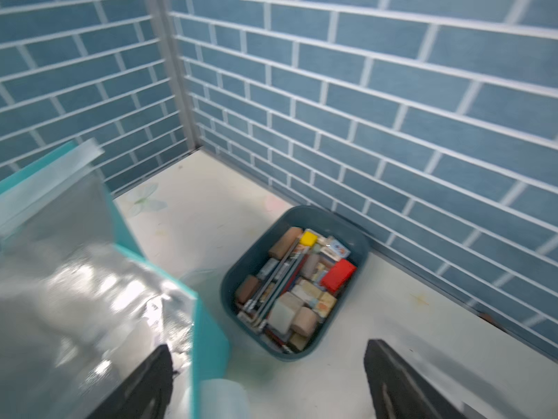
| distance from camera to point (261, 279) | 0.413 meters. |
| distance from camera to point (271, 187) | 0.621 meters. |
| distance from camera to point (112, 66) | 0.529 meters. |
